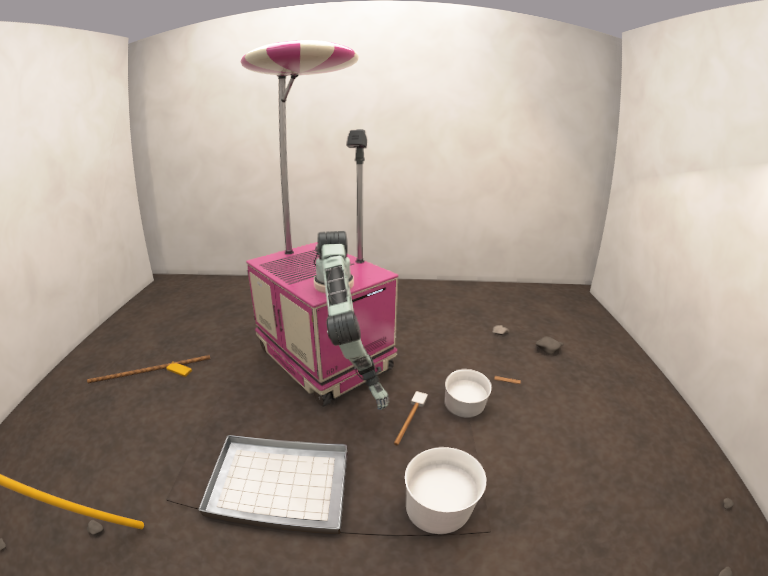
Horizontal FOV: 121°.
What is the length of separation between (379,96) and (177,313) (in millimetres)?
2410

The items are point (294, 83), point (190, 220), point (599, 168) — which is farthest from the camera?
point (190, 220)

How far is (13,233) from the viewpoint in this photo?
1.463m

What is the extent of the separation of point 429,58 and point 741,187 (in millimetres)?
2395

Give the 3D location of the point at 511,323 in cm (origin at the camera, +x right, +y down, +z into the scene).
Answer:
(96.1, 26.8, 262.3)

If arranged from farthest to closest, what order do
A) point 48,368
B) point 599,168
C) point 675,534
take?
1. point 599,168
2. point 48,368
3. point 675,534

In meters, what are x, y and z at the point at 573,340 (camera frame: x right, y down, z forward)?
(1.384, 0.383, 2.395)

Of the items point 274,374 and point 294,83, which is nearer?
point 274,374

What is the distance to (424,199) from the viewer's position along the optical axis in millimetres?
3010

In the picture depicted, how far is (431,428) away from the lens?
169.2cm

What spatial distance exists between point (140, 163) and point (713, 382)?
4891 millimetres

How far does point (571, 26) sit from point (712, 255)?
86.34 inches

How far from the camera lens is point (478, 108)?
2.654 metres

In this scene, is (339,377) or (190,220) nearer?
(339,377)

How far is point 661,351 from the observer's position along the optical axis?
6.615 ft

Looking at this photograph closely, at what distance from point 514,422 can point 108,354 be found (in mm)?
2702

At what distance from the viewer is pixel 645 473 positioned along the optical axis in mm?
1294

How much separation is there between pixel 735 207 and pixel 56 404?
4.197 meters

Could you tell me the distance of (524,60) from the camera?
244.3 cm

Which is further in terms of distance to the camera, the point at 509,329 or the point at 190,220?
the point at 190,220

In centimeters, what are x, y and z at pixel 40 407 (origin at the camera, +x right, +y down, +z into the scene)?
(-218.5, 76.0, 148.9)

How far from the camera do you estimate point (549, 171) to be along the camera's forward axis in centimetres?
284.3

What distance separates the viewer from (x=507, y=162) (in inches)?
111.65
